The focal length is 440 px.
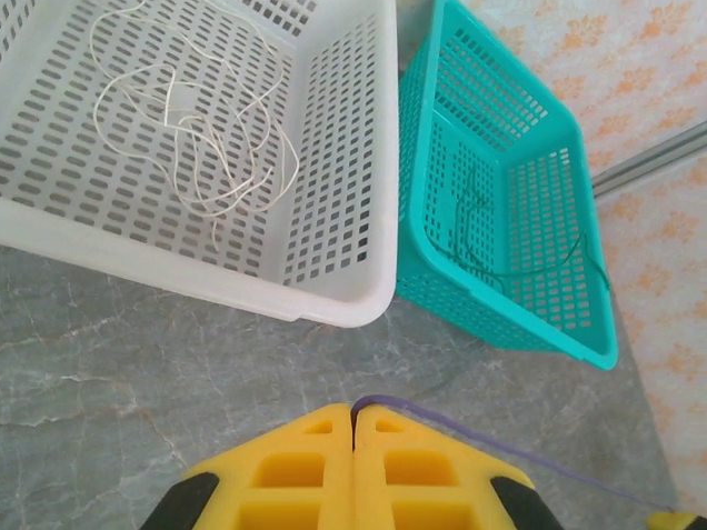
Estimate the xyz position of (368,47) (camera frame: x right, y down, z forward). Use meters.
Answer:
(0.012, -0.181, 0.362)

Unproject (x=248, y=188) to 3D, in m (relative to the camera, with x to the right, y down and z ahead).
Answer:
(-0.082, -0.060, 0.342)

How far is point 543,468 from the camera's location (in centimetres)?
44.9

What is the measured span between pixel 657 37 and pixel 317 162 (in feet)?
1.62

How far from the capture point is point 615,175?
80.4 cm

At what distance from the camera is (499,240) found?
54.2 cm

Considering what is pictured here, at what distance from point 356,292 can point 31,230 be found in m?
0.16

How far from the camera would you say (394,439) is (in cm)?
7.5

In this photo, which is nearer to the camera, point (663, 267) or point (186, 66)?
point (186, 66)

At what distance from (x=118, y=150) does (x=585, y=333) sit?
0.43 m

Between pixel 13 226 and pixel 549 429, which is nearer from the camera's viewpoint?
pixel 13 226

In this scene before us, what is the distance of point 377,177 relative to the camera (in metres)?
0.29

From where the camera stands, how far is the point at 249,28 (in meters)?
0.41

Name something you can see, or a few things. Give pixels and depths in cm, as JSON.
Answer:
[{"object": "table", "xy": [130, 353], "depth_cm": 25.8}]

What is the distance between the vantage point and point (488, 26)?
1.677 feet

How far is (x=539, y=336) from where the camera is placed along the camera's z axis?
33.9cm

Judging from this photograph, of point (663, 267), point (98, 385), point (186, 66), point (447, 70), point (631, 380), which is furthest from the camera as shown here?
point (663, 267)

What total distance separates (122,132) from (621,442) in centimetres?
65.1
